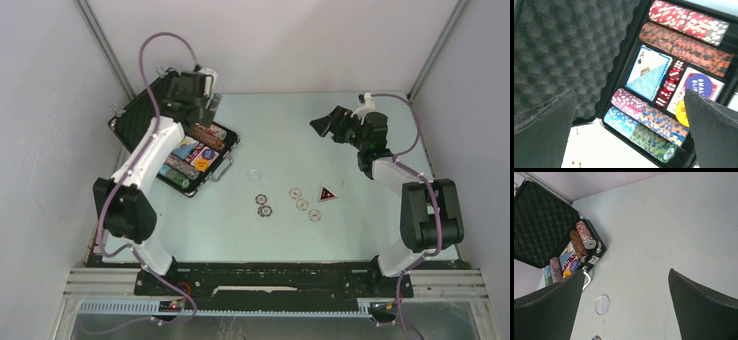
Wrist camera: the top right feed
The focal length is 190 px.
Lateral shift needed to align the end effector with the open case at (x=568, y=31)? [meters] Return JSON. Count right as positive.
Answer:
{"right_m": -0.092}
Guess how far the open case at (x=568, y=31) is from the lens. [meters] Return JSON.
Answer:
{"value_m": 0.276}
